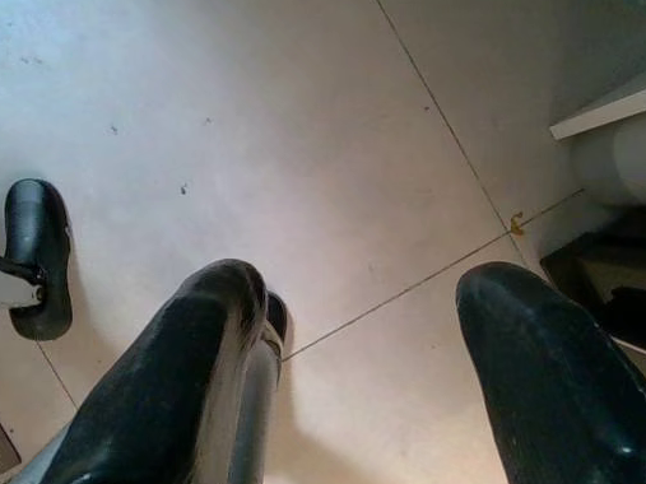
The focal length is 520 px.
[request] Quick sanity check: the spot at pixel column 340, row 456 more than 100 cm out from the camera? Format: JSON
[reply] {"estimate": false}
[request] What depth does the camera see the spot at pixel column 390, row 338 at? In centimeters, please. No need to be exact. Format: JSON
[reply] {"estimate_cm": 66}
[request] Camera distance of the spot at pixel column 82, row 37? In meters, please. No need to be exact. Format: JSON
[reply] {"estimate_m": 0.61}
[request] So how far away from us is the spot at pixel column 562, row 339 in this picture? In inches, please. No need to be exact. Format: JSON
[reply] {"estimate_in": 3}
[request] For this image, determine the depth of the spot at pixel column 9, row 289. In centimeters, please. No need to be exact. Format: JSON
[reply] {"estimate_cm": 52}
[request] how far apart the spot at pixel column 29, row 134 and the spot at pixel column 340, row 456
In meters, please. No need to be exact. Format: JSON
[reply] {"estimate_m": 0.56}
